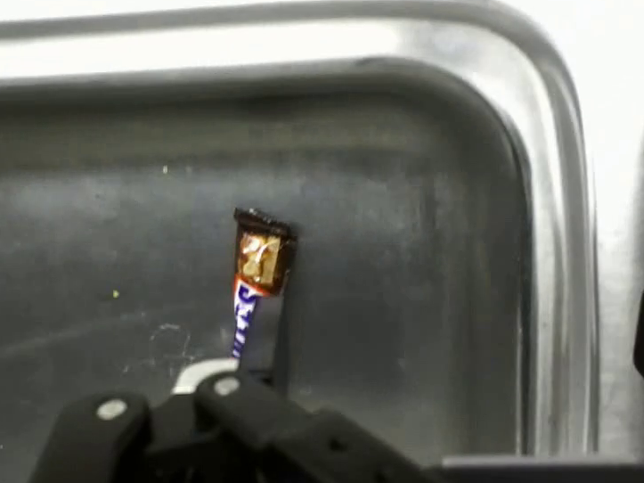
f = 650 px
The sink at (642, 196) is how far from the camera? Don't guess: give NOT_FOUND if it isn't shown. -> 22.9 centimeters
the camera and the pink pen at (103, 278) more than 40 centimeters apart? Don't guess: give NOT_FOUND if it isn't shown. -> NOT_FOUND
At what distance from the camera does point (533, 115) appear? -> 22.9 centimeters
